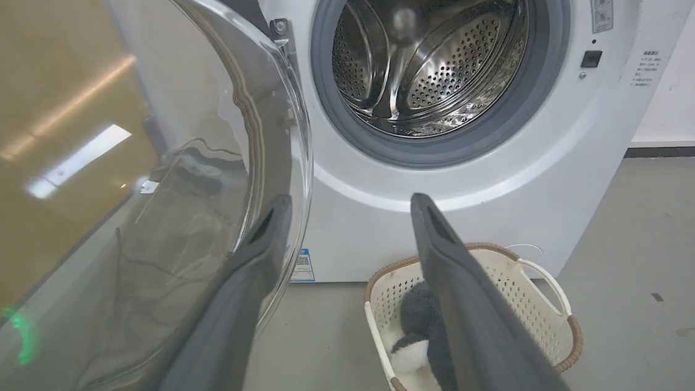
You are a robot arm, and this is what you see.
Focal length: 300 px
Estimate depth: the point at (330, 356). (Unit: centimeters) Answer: about 58.6 cm
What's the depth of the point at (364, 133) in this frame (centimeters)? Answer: about 47.1 cm
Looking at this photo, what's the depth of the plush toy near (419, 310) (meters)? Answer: about 0.535 m
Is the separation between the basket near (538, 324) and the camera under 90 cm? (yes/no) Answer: yes
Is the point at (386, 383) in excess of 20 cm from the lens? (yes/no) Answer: yes
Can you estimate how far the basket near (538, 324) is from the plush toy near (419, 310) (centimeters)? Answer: about 19.8 cm
